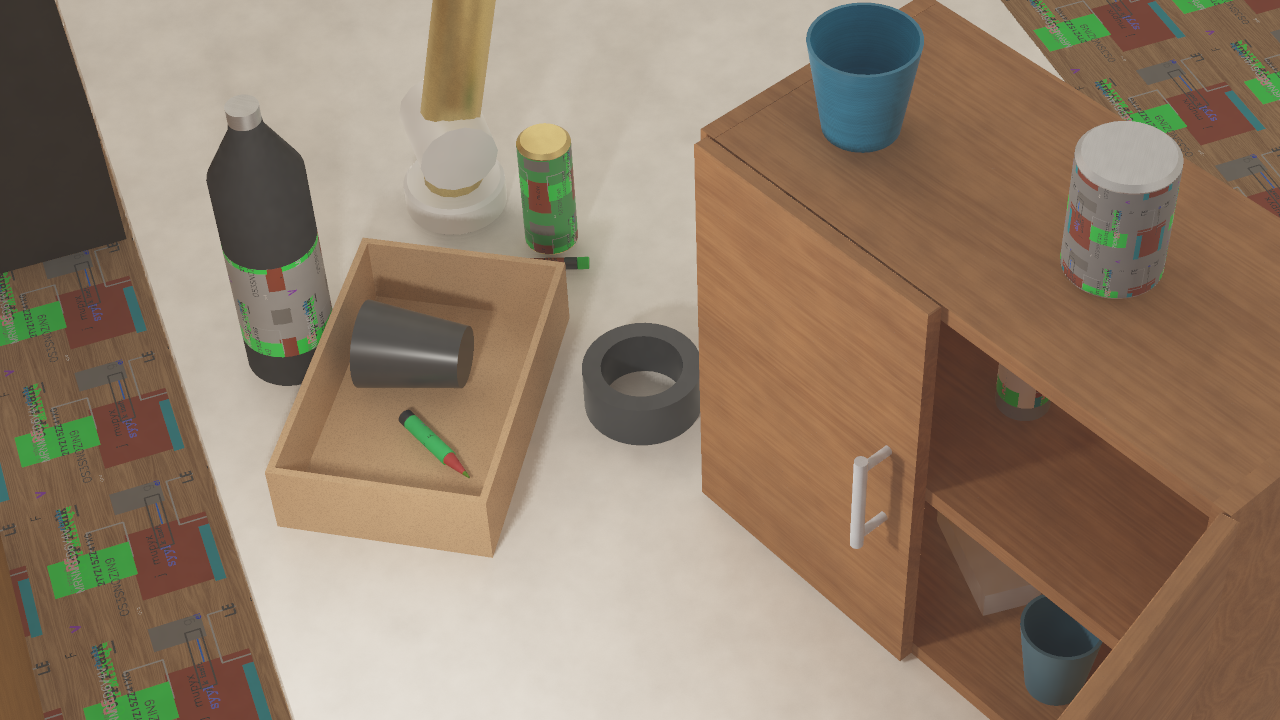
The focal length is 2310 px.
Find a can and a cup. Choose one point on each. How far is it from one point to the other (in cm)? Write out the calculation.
Can: at (1120, 209), depth ≈ 157.7 cm
Cup: at (863, 50), depth ≈ 177.0 cm
Difference in the image plane ≈ 20.7 cm
Depth difference = 177.0 - 157.7 = 19.3 cm
Distance = √(difference in the image plane² + depth difference²) = √(20.7² + 19.3²) = 28.3 cm
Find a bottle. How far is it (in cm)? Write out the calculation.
Position in the image: (269, 244)
Edge pixels: (222, 250), (316, 229)
Apparent size = √((316 - 222)² + (250 - 229)²) = 96 px
Real size ≈ 8.6 cm
Distance = focal length · real size / apparent size = 2310 · 8.6 / 96 = 206.9 cm
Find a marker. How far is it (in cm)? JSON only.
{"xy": [431, 441], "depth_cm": 211.3}
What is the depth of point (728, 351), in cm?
190.3
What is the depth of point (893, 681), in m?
1.94
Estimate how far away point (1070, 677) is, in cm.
185.6
